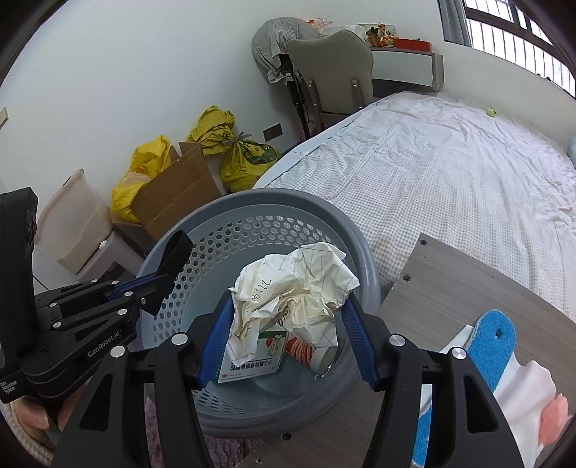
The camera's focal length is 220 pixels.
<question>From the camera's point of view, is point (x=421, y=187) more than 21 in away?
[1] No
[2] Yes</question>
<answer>1</answer>
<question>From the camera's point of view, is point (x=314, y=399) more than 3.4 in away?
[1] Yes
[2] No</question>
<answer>1</answer>
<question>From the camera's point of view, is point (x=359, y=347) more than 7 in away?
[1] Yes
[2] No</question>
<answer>2</answer>
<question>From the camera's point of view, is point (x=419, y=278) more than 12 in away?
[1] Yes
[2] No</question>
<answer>2</answer>
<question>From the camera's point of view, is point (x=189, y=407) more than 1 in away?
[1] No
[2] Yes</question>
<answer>2</answer>
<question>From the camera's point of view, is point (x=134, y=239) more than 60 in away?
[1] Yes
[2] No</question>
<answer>2</answer>
